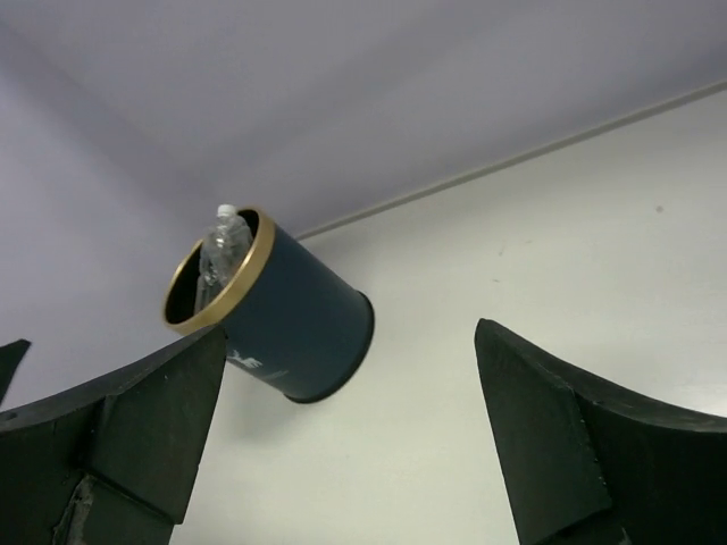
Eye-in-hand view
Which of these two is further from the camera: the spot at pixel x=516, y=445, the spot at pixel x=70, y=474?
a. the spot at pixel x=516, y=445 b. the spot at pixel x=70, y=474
a.
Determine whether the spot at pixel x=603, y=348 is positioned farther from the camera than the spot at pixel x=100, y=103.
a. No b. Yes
a.
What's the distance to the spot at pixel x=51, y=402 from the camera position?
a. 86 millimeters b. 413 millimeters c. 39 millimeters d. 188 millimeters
a.
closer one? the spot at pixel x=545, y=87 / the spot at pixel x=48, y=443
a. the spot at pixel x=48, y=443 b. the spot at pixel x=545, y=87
a.
